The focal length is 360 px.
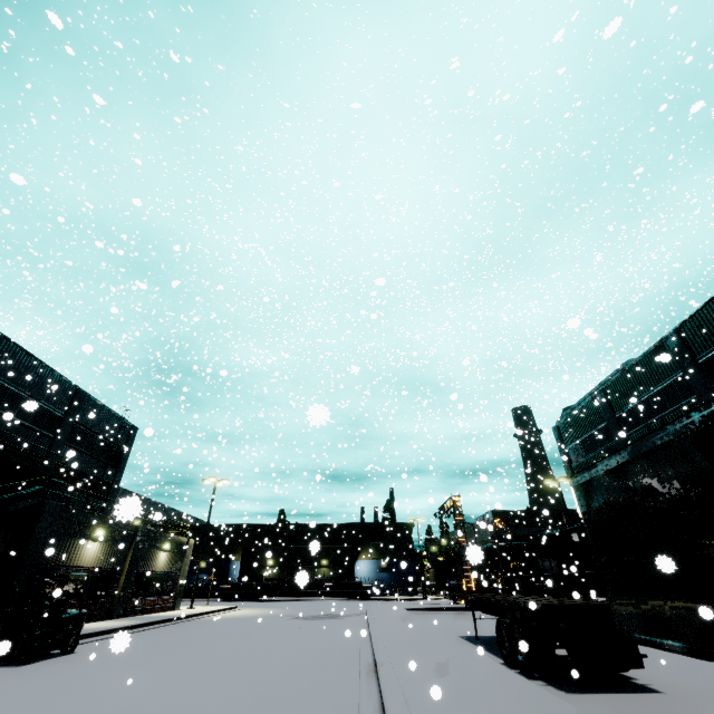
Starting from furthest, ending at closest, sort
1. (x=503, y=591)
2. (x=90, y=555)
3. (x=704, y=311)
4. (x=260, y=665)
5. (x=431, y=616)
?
1. (x=503, y=591)
2. (x=431, y=616)
3. (x=704, y=311)
4. (x=90, y=555)
5. (x=260, y=665)

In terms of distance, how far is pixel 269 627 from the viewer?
18.3 meters

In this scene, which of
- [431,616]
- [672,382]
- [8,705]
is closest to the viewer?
[8,705]

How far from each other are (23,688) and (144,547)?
18396mm

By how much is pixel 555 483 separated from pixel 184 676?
116ft

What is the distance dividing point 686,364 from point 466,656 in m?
22.2

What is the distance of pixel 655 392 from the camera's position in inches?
949

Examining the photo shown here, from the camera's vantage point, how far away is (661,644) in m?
5.45

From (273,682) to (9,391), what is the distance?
84.9ft

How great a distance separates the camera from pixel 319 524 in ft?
205

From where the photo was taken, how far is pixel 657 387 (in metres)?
23.9

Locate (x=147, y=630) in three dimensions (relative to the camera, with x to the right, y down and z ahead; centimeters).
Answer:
(-1019, 1334, 1739)

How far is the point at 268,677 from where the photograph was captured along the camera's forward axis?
845 cm

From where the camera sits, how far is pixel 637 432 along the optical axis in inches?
1009

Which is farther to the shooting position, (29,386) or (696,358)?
(29,386)

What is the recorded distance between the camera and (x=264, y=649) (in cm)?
1206

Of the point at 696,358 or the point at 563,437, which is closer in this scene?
the point at 696,358

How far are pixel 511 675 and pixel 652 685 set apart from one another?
13.7 feet

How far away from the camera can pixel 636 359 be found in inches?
998

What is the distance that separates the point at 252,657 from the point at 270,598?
146 feet

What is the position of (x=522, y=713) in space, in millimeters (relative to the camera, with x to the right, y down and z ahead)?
(2378, 5117, 5125)

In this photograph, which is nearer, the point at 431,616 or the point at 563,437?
the point at 431,616

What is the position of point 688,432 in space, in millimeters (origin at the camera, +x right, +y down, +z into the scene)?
(4550, 1032, 4895)
